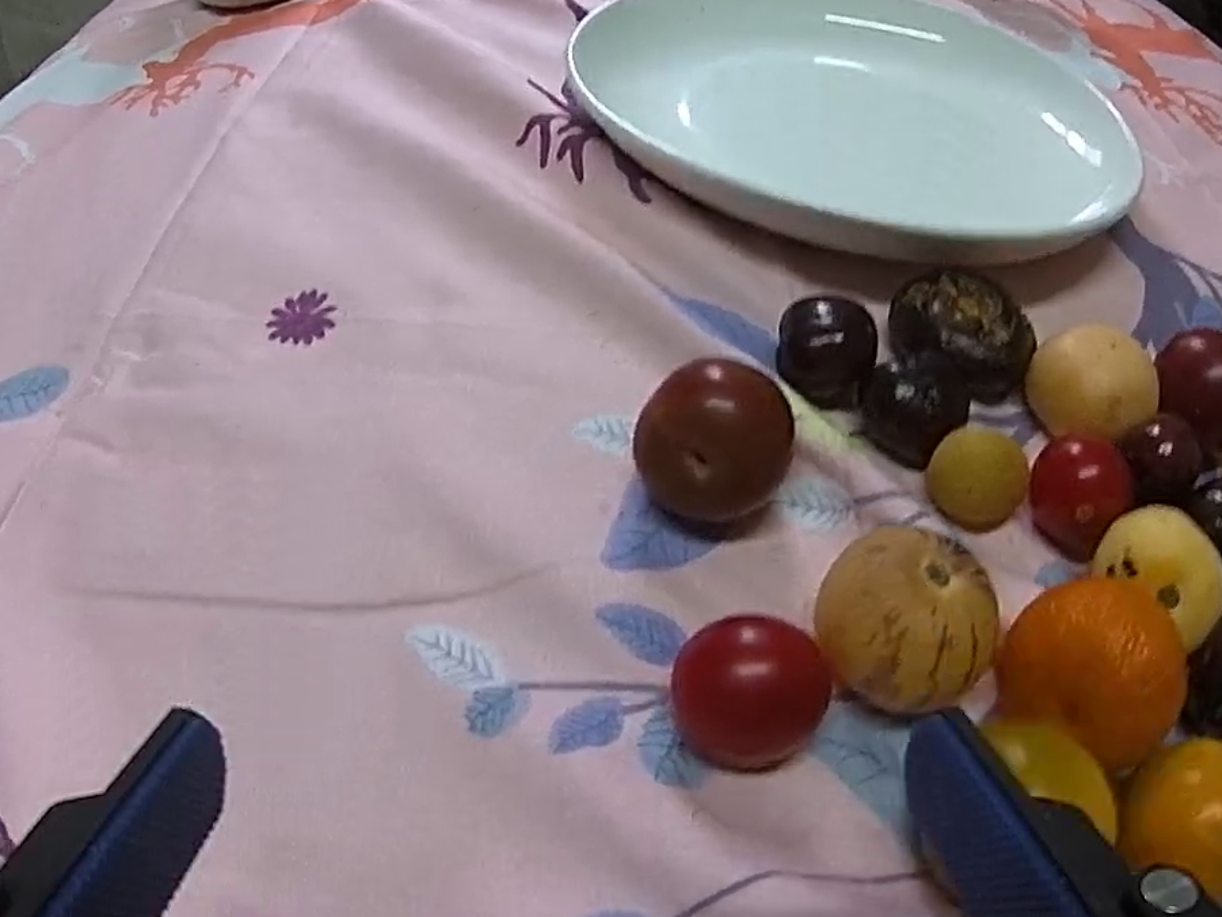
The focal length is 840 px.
Compared with the small red fruit at pixel (1077, 479), does the dark red round fruit at pixel (753, 681) have more room between it and the photo's bottom edge?
no

To group a napkin with the white plate at pixel (821, 111), which side of the photo, right or left, should it be placed on?
right

Which side edge of the image is the dark red round fruit at pixel (753, 681) not nearer to than the small red fruit at pixel (1077, 479), left or right?
right

